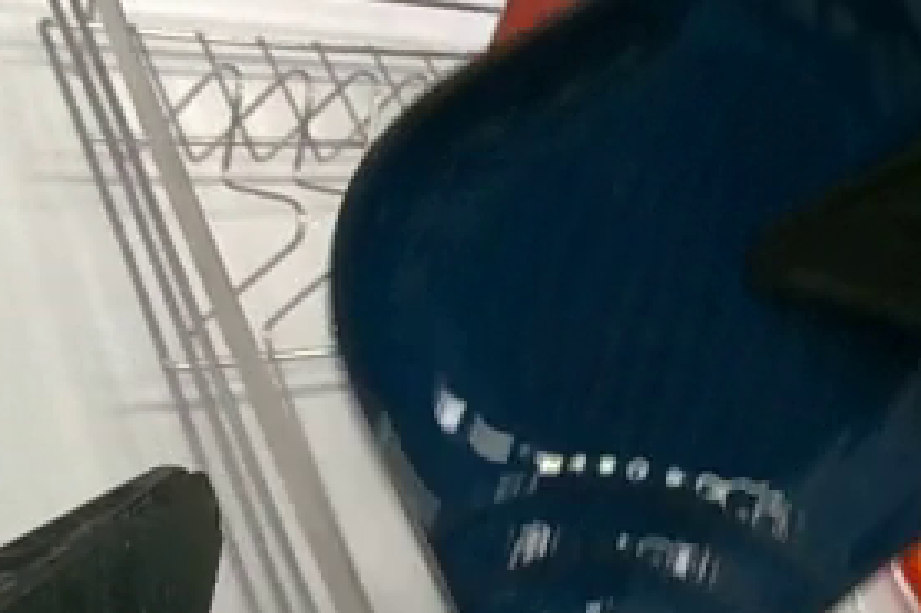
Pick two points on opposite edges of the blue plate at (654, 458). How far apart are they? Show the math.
Real size ≈ 14.3 cm
Edge pixels: (479, 63), (904, 546)
Size in pixels = √((904 − 479)² + (546 − 63)²) = 643 px
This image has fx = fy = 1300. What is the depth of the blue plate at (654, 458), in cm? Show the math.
Depth = focal length × real size ÷ size in pixels = 1300 × 14.3 ÷ 643 = 28.9 cm
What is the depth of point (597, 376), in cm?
29.2
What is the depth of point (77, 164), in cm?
52.1
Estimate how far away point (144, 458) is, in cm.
46.2
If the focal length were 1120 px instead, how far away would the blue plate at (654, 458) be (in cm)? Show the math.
Depth = focal length × real size ÷ size in pixels = 1120 × 14.3 ÷ 643 = 24.9 cm
